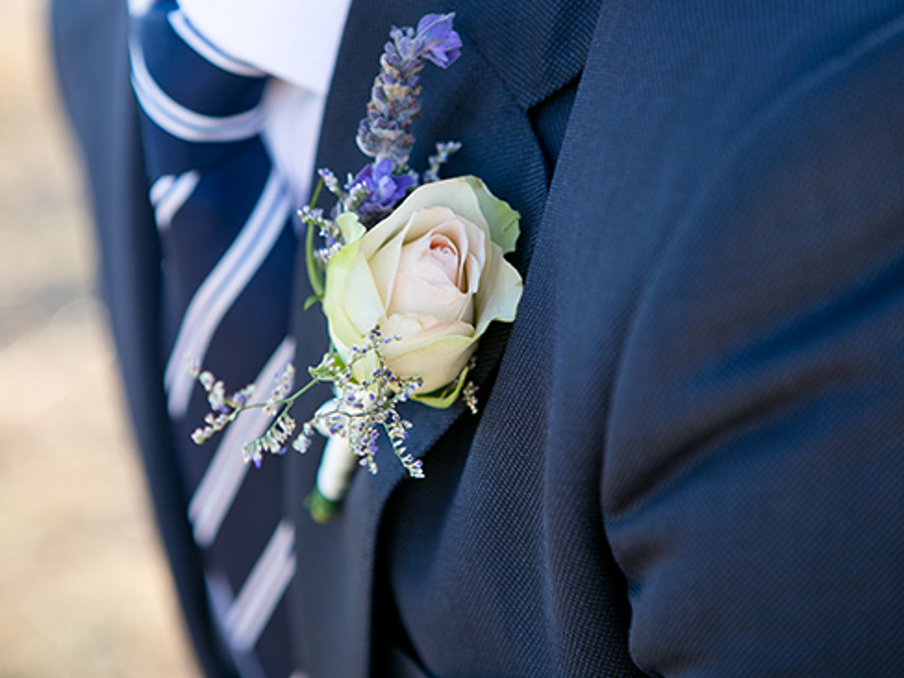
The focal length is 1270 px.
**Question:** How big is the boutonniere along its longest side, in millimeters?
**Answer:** 118

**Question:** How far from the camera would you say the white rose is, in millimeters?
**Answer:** 280

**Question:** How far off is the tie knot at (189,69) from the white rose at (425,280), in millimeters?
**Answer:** 135

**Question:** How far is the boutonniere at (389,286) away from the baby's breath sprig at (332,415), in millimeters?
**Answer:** 34

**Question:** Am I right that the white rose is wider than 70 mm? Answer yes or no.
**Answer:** No

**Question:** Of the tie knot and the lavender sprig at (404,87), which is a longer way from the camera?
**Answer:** tie knot

